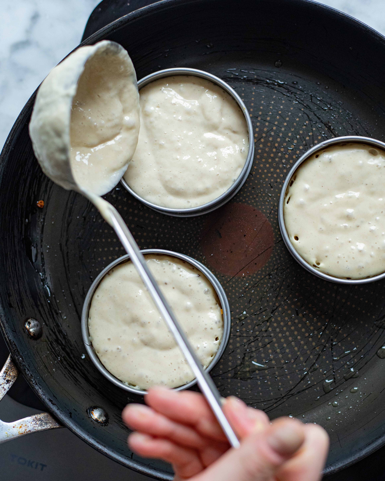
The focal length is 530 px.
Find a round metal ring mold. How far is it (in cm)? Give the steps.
Position in the image: (247, 162)
Endpoints: (199, 70), (204, 213)
Span in the image = sqrt((204 - 199)^2 + (213 - 70)^2) = 143 px
Physical span ≈ 9.5 cm
Distance from the camera = focal length * physical span / span in the image = 530 * 9.5 / 143 = 35.2 cm
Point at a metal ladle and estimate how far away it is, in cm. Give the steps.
Position in the image: (163, 309)
Endpoints: (69, 162), (238, 445)
Span in the image = sqrt((238 - 69)^2 + (445 - 162)^2) = 330 px
Physical span ≈ 17.1 cm
Distance from the camera = focal length * physical span / span in the image = 530 * 17.1 / 330 = 27.5 cm
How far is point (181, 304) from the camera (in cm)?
35.3
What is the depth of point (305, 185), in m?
0.35
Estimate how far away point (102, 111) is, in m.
0.32
